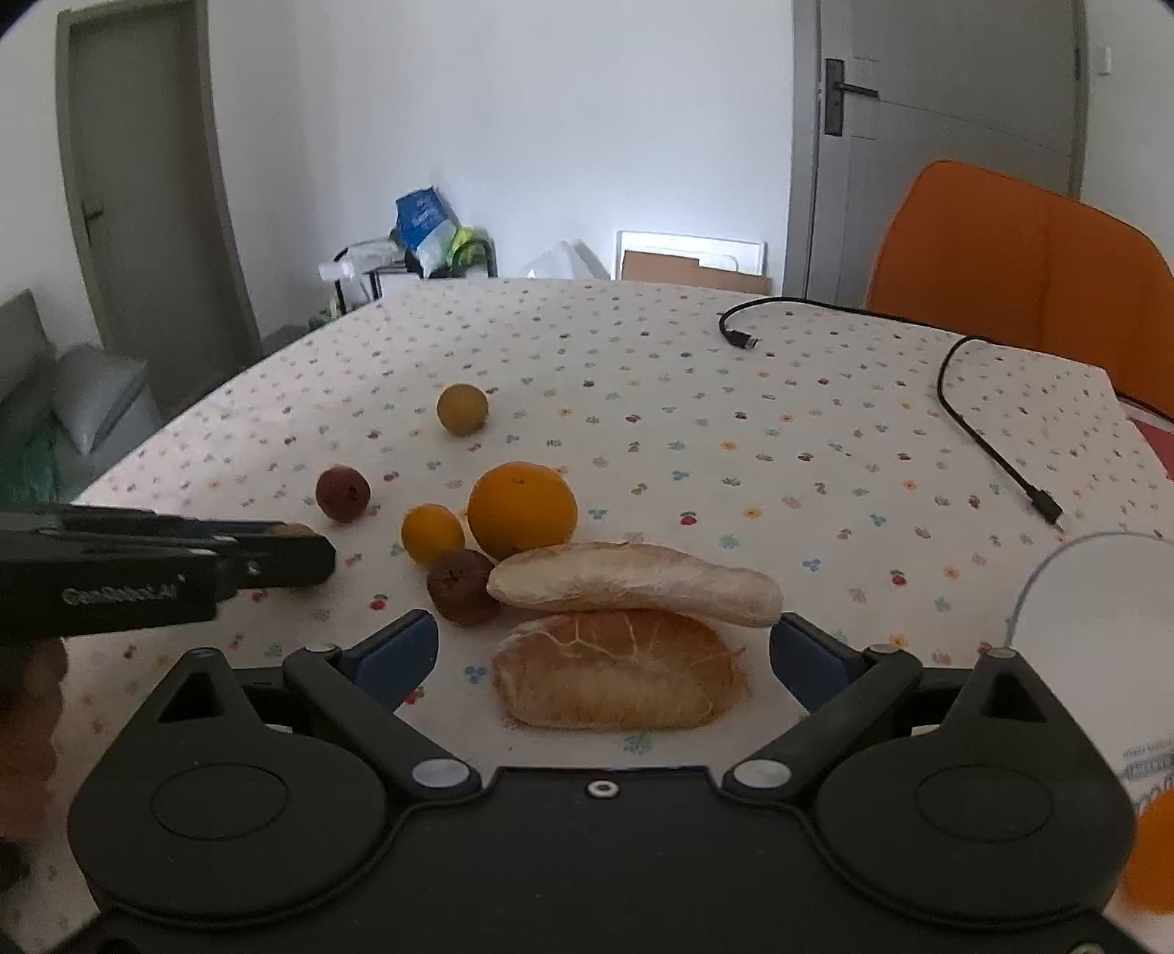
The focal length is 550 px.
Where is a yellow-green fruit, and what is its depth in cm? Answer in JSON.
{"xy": [462, 409], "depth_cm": 26.6}
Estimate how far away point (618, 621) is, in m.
0.152
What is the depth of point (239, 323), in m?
2.142
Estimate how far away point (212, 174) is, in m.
1.712
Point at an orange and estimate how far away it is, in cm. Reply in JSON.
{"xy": [523, 508], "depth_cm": 18.3}
